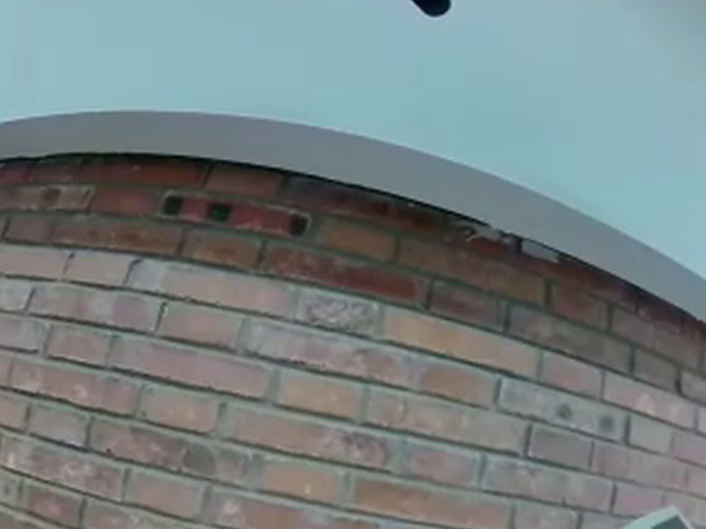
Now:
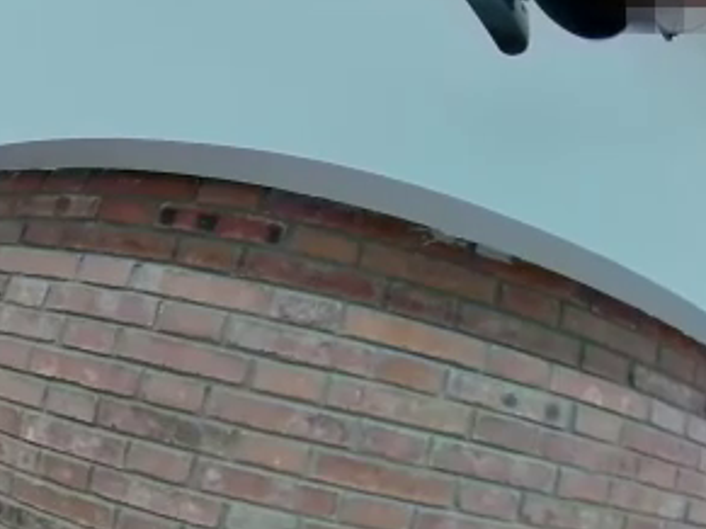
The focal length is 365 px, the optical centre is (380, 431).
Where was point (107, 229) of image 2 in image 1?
[101, 222]
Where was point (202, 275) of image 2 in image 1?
[214, 272]
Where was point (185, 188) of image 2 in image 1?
[192, 173]
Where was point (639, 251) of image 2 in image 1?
[695, 248]
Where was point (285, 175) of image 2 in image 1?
[315, 155]
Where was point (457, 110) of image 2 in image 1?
[507, 91]
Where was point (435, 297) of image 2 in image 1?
[481, 298]
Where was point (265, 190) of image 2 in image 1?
[286, 177]
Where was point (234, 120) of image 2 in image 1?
[258, 89]
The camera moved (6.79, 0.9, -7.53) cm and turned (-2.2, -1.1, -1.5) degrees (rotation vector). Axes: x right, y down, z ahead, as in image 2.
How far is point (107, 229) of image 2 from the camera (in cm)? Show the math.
Match in image 1: (101, 222)
Lens distortion: too large to triangulate
Depth by eye ≈ 47.2 cm
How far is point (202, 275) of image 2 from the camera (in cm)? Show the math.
Match in image 1: (214, 272)
Lens distortion: too large to triangulate
Depth by eye ≈ 49.8 cm
